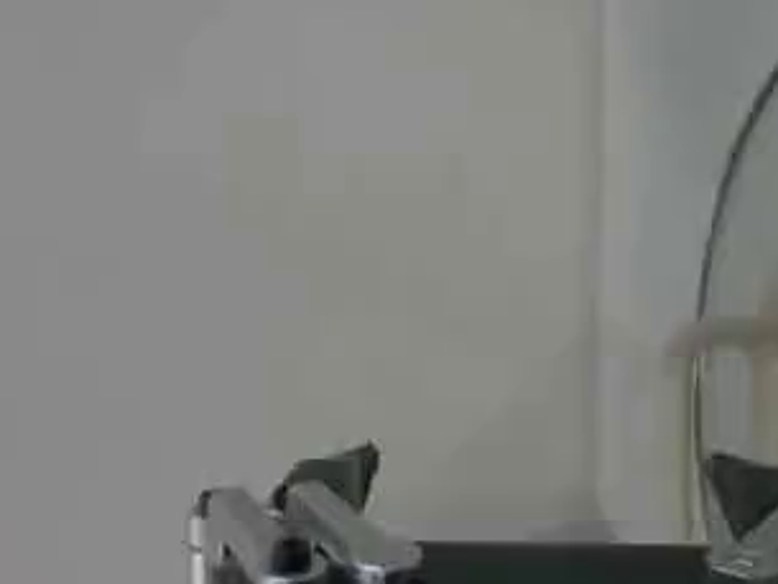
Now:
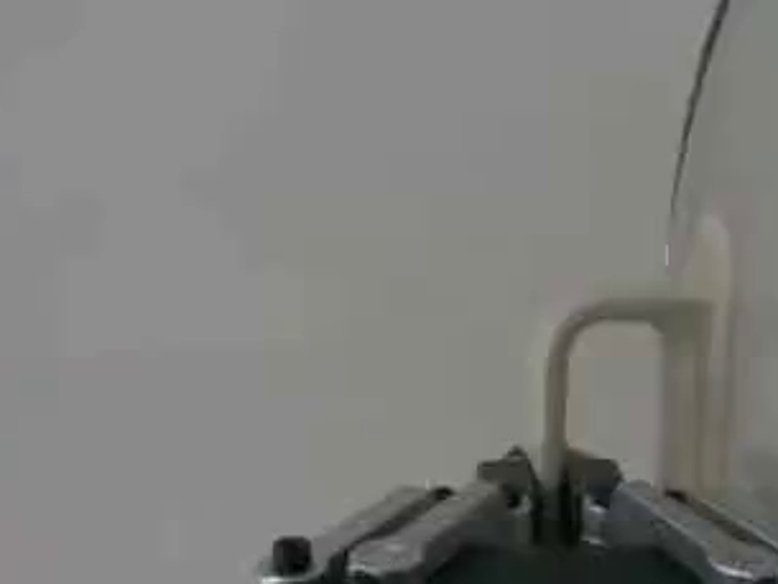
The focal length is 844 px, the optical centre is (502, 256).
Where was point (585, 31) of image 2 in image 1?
[250, 121]
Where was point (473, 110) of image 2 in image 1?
[138, 181]
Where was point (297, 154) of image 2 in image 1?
out of view
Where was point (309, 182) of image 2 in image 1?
out of view
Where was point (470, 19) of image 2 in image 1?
[142, 96]
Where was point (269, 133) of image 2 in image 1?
out of view
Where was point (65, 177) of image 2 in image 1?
out of view
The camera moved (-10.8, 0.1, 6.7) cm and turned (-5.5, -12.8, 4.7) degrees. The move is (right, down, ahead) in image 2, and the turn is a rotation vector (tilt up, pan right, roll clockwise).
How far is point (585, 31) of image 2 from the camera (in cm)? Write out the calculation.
In image 1: (250, 121)
Lens distortion: small
Corrected for the turn = (250, 121) rotated by (5.5, 12.8, -4.7) degrees = (430, 57)
Disparity in x = 430 − 585 = -155 px
Pixels from centre = 430 − 502 = -72 px
Depth = (focal length × move right − pixels from centre × move ahead) / disparity = (844 × (-10.8) − (-72) × 6.7) / (-155) = (-9115.2 − (-482.4)) / (-155) = -8632.8 / (-155) = 55.7 cm
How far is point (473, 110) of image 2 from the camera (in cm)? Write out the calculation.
In image 1: (138, 181)
Lens distortion: small
Corrected for the turn = (138, 181) rotated by (5.5, 12.8, -4.7) degrees = (335, 127)
Disparity in x = 335 − 473 = -138 px
Pixels from centre = 335 − 502 = -167 px
Depth = (focal length × move right − pixels from centre × move ahead) / disparity = (844 × (-10.8) − (-167) × 6.7) / (-138) = (-9115.2 − (-1118.9)) / (-138) = -7996.3 / (-138) = 57.9 cm
